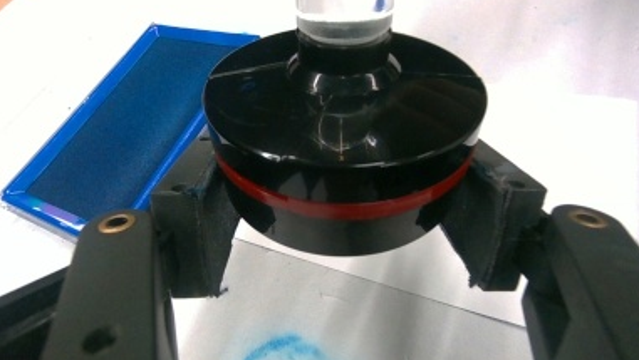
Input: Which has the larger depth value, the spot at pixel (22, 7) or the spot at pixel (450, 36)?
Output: the spot at pixel (22, 7)
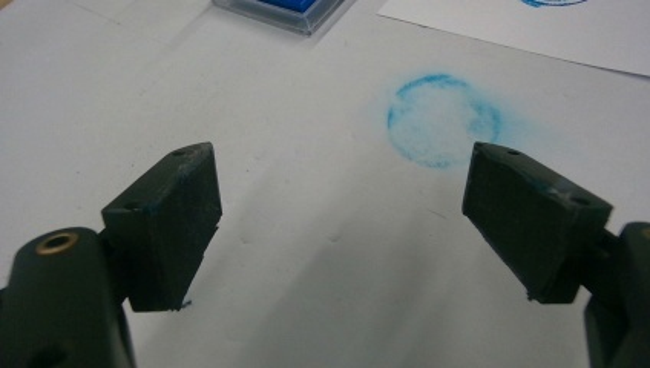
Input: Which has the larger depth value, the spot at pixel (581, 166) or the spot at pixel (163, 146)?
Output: the spot at pixel (163, 146)
